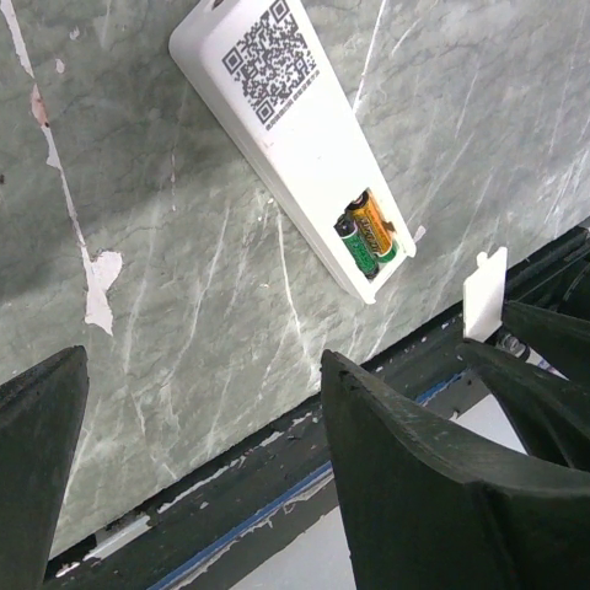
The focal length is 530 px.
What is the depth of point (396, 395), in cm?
10.8
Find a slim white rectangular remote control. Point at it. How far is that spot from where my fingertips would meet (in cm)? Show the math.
Where the fingertips would meet: at (201, 360), depth ≈ 14.9 cm
Slim white rectangular remote control: at (248, 54), depth ≈ 14.7 cm
Forward = object depth − fingertip depth = 14.7 − 14.9 = -0.2 cm
Right of the fingertips ≈ 1.3 cm
Down from the fingertips ≈ -8.5 cm
Total distance = √(forward² + right² + down²) = √((-0.2)² + 1.3² + (-8.5)²) = 8.6 cm
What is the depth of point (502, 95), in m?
0.263
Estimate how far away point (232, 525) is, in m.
0.309
